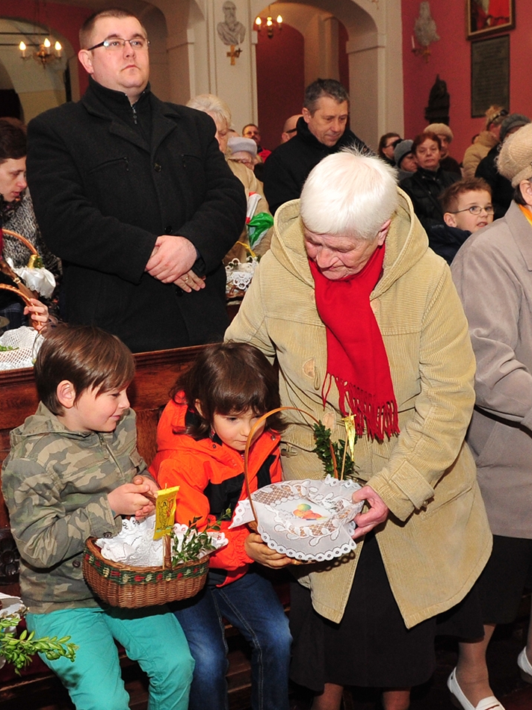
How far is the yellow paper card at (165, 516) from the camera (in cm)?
194.6
